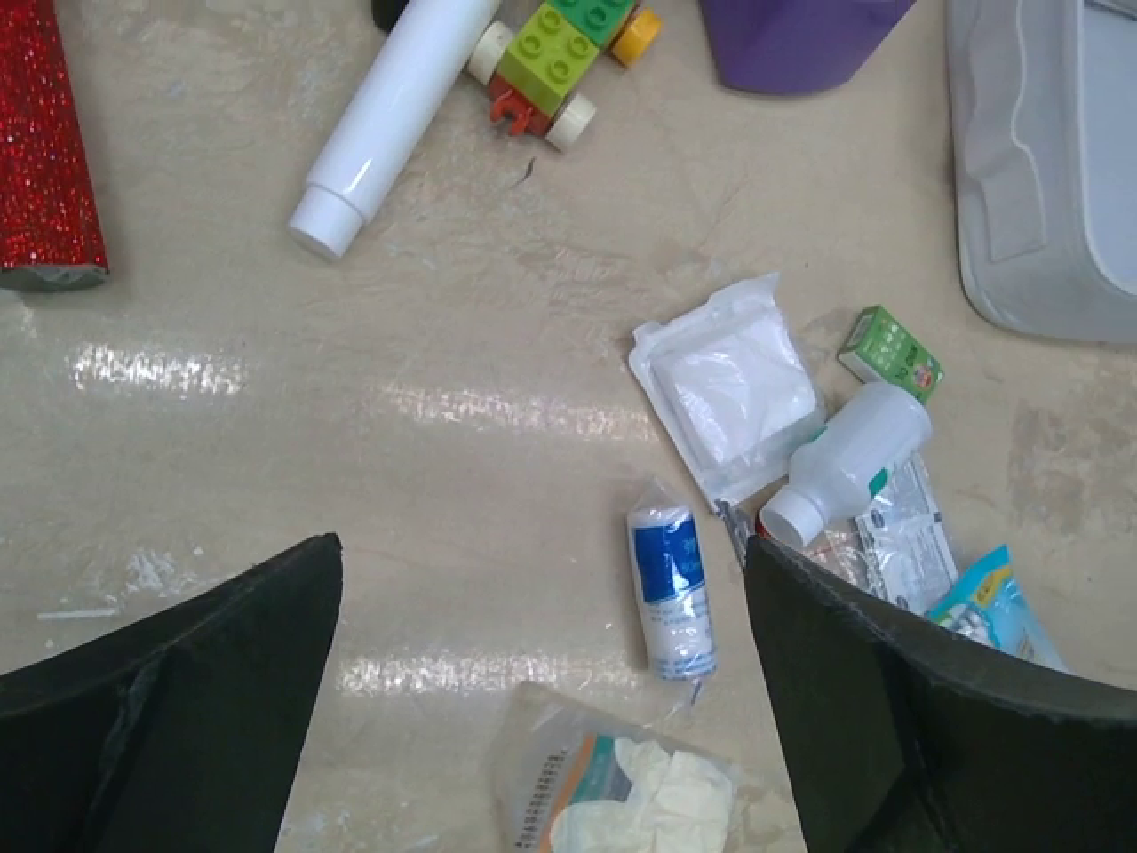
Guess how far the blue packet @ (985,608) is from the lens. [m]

0.403

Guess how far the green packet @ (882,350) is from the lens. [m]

0.391

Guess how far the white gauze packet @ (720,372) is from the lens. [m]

0.348

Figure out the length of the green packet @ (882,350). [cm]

6.2

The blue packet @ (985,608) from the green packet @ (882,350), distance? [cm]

16.5

